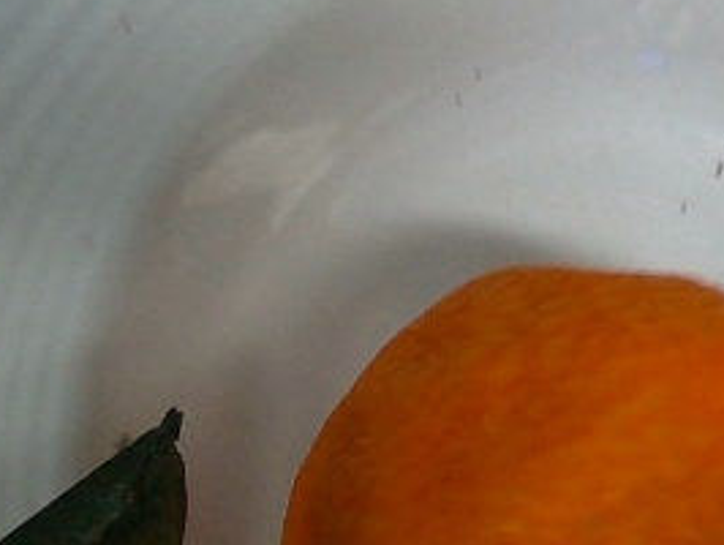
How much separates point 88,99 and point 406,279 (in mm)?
55

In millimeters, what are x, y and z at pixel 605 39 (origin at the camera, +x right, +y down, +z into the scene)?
(38, -36, 166)

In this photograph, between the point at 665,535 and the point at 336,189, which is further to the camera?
the point at 336,189

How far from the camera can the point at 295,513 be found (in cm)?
11.3

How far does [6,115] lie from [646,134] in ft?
0.315

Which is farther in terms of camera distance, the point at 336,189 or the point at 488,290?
the point at 336,189

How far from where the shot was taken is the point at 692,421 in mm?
98

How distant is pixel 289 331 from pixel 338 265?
12 mm

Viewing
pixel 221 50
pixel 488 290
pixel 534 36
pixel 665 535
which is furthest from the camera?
pixel 534 36

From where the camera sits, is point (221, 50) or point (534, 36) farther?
point (534, 36)

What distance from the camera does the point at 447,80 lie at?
162 millimetres

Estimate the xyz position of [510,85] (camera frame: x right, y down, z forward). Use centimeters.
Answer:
(2.3, -2.9, 16.6)

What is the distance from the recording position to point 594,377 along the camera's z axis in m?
0.101

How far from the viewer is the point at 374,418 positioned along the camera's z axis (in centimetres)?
10.8

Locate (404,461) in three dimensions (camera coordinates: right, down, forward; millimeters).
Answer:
(4, 18, 102)

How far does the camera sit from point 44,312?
0.423ft

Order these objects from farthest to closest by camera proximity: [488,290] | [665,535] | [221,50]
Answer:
[221,50], [488,290], [665,535]

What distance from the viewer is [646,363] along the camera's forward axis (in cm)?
10.2

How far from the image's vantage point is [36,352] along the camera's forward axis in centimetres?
12.8

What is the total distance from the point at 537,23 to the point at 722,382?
7.8 centimetres

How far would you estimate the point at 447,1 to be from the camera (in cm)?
15.5

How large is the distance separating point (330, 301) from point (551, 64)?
50 mm

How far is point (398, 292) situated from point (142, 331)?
0.042 meters
